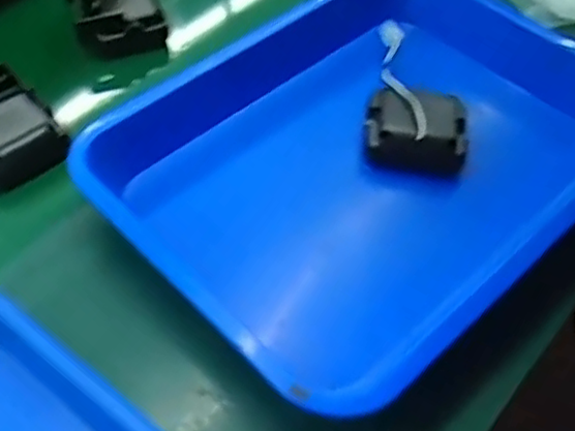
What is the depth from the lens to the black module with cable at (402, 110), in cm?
53.0
